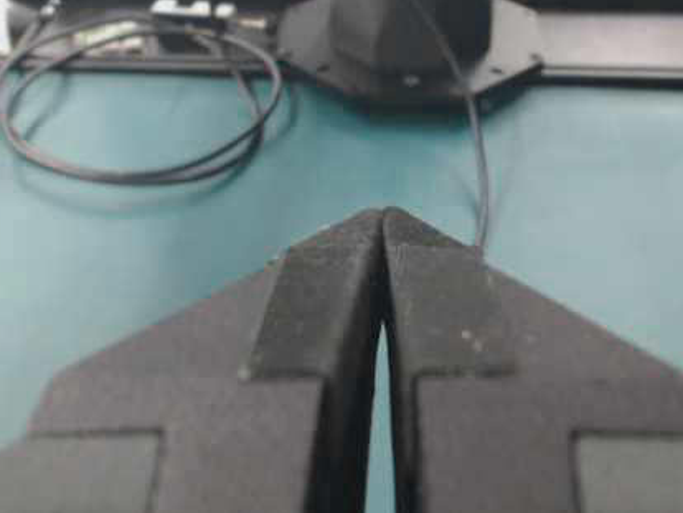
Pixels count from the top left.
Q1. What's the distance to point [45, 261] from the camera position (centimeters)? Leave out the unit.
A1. 54

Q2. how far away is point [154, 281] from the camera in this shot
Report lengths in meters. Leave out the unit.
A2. 0.53

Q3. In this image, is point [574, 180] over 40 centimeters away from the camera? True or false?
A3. true

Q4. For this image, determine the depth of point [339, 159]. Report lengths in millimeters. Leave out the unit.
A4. 622

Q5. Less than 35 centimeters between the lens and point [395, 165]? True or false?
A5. false

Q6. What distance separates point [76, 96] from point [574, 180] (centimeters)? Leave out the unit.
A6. 31

